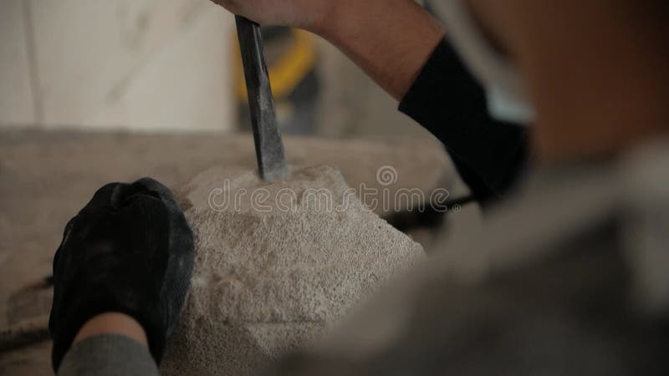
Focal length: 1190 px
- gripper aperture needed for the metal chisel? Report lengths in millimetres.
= 21
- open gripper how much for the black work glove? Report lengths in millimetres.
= 99
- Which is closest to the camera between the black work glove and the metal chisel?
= black work glove
